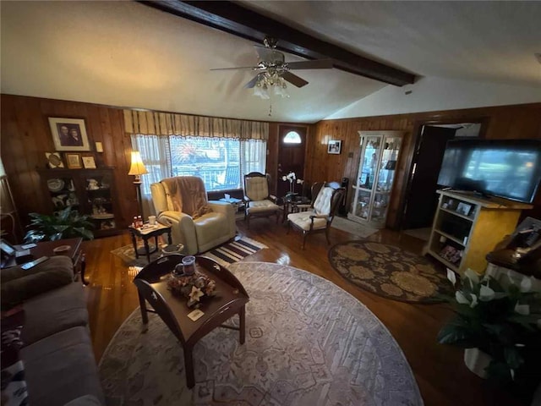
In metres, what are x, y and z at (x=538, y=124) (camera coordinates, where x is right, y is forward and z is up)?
(2.95, 2.37, 0.86)

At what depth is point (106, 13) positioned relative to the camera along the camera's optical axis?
167cm

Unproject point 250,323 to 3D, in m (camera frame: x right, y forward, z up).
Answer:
(-0.17, 1.85, -1.04)

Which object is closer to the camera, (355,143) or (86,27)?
(86,27)

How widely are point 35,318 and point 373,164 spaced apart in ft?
15.2

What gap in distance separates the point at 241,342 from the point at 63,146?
3.43 metres

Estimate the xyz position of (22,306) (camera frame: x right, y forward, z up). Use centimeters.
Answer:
(-158, 136, -66)

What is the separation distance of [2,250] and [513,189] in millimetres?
4558

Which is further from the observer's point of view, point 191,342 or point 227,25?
point 227,25

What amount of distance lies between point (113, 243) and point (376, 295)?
3.59 m

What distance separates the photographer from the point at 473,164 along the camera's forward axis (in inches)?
99.0

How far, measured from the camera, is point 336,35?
196cm

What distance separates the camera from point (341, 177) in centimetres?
482

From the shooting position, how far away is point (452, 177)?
2746 mm

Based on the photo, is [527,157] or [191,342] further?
[527,157]

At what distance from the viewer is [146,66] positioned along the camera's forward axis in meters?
2.41

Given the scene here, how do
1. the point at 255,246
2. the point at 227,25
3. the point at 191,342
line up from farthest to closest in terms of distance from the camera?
1. the point at 255,246
2. the point at 227,25
3. the point at 191,342

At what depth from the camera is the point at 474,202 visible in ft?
7.54

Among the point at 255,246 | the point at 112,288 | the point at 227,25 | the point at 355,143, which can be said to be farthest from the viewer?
the point at 355,143

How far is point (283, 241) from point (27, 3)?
3.37 meters

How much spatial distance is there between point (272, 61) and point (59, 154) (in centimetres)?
312

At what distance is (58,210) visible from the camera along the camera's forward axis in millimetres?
3023

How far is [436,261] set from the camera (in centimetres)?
291
